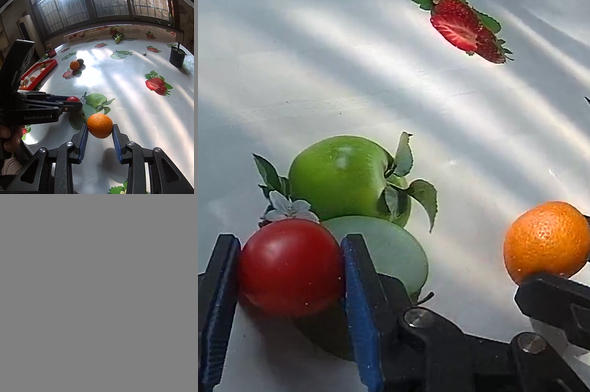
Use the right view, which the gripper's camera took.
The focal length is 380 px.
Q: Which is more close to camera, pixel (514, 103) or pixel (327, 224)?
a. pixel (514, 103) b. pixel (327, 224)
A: b
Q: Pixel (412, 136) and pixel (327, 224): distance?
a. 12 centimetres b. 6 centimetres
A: b
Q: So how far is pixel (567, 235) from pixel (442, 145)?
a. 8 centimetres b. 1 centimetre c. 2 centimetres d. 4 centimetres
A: a
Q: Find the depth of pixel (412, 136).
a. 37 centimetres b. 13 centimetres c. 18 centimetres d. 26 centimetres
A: c
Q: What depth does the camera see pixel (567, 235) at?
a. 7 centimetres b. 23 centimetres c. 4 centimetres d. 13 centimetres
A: d
